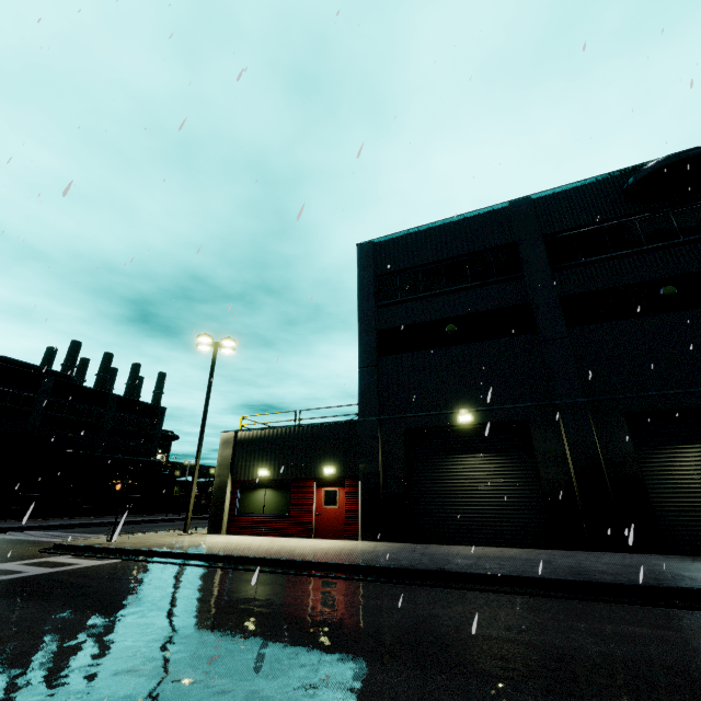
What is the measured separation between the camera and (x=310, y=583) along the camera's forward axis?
27.0 feet

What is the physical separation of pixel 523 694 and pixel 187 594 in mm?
6539

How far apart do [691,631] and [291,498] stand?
13.7 metres

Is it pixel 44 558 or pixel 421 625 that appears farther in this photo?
pixel 44 558

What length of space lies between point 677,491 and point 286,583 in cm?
1258

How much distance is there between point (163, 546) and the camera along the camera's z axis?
41.7ft

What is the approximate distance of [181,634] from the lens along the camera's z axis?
5.08 m

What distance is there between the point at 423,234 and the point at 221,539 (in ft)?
56.9

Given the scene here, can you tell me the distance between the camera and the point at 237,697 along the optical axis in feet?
11.4

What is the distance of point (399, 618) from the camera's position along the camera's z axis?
5777mm

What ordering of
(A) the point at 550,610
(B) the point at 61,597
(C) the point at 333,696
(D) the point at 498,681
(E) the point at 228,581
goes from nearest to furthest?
(C) the point at 333,696 → (D) the point at 498,681 → (A) the point at 550,610 → (B) the point at 61,597 → (E) the point at 228,581

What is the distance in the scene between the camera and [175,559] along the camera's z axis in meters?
11.1

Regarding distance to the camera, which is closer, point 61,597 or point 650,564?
point 61,597

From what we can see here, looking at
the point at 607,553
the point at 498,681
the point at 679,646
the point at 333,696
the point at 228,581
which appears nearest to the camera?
the point at 333,696

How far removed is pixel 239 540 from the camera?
14398 mm

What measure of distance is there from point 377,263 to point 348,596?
15.6 meters

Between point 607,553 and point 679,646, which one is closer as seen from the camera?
point 679,646

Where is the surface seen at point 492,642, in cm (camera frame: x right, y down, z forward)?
(194, 399, 480)

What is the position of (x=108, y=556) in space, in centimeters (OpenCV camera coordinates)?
(-802, 685, 1163)

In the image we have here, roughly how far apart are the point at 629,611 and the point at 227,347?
19.7 meters

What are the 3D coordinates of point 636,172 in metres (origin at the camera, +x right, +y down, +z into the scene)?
(11.90, -7.40, 14.56)

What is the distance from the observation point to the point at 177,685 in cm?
370

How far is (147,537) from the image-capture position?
1570 cm
